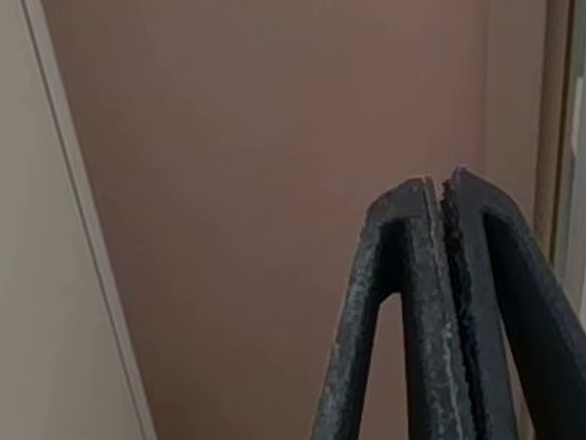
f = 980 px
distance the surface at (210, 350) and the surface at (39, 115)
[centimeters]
Looks like 30.7 centimeters.
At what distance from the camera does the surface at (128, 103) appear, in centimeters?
About 71.5 centimeters.
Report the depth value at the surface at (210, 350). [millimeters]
Estimated at 836 millimeters.
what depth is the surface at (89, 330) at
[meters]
Somewhere near 0.651 meters.
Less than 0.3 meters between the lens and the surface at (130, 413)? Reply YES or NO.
NO
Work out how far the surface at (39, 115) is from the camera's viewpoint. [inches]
It's about 23.4 inches away.
